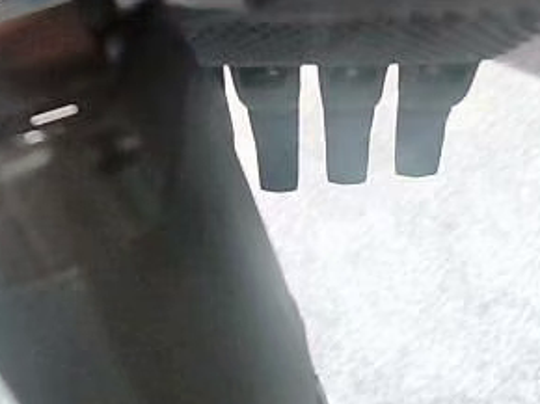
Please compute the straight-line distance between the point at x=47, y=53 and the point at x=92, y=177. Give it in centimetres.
1.3 cm

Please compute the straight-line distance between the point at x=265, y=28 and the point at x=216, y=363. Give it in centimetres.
4.1 cm

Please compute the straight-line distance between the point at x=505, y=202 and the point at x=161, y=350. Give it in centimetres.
63.3 cm

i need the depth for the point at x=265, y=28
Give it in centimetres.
7.0 cm

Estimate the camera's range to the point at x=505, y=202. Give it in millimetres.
626 mm

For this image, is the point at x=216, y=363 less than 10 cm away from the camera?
Yes

